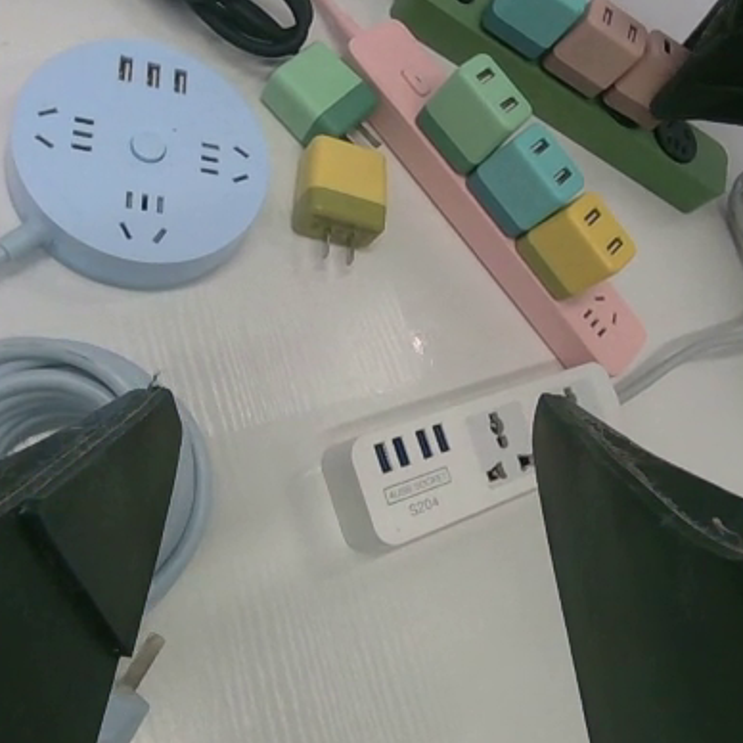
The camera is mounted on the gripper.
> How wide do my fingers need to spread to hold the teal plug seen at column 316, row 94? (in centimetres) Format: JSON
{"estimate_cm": 4.4}
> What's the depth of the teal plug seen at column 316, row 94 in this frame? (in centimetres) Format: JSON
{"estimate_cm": 37.0}
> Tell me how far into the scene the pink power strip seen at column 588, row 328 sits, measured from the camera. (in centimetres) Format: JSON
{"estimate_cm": 40.1}
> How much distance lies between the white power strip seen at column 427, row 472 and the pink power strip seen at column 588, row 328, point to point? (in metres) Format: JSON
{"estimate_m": 0.132}
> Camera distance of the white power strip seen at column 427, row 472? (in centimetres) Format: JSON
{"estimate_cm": 32.9}
